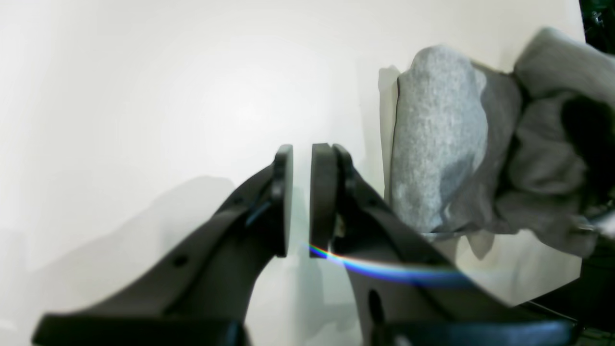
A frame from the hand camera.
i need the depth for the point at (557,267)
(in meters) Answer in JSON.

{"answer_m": 0.437}

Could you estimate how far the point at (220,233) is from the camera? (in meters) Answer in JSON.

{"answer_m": 0.071}

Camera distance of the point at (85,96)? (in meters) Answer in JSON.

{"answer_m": 0.134}

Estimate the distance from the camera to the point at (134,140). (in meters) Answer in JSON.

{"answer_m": 0.145}

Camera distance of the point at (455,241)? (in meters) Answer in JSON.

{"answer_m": 0.292}

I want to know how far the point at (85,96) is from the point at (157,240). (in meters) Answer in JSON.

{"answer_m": 0.085}

